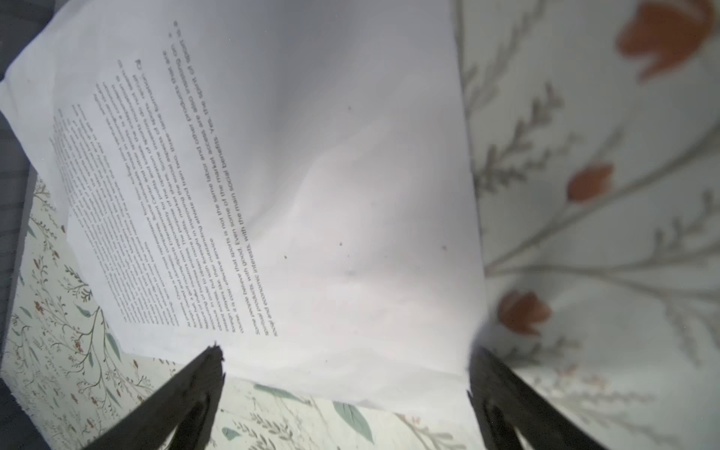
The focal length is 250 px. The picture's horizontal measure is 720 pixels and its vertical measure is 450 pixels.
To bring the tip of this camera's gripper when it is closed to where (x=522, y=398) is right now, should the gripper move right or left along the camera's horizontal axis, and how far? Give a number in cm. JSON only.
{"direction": "right", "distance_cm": 5.0}

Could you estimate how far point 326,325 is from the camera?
0.120m

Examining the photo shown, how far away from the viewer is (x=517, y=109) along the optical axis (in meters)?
0.069

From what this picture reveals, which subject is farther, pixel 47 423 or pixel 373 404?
pixel 47 423

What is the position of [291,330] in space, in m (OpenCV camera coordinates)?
(-0.029, 0.054, 0.131)

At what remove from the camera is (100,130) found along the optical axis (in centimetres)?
14.9

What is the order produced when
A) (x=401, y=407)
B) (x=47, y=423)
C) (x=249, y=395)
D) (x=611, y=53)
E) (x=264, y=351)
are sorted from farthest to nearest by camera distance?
1. (x=47, y=423)
2. (x=249, y=395)
3. (x=264, y=351)
4. (x=401, y=407)
5. (x=611, y=53)

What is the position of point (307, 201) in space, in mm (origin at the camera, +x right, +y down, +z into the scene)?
(-17, -7, 105)

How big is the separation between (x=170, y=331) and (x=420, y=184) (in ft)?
0.664

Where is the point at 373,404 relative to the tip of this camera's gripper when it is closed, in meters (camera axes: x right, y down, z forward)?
(0.014, 0.034, 0.028)

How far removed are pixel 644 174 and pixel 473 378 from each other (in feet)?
0.260

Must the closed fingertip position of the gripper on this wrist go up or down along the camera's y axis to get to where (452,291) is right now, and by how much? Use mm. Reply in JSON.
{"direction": "up", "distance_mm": 26}

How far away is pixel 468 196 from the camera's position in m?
0.080

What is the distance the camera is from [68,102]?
0.154 metres

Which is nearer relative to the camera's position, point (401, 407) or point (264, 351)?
point (401, 407)

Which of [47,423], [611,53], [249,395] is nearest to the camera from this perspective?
[611,53]

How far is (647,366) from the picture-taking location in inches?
2.90

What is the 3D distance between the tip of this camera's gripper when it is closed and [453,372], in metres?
0.044

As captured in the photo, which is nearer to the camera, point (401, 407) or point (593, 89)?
point (593, 89)

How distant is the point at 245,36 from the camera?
95 millimetres

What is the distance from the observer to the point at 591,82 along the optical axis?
0.062m

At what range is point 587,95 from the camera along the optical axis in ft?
0.206

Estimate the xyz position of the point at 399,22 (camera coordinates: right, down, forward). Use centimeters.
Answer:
(1.5, -5.4, 7.4)

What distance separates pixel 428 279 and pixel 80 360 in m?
0.416

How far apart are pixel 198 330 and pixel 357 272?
0.429 ft

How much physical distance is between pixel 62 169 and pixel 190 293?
0.132 meters

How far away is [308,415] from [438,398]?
3.19 inches
